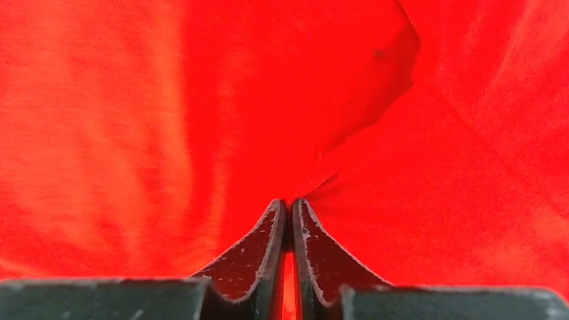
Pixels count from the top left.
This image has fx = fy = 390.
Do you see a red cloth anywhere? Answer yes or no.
Yes
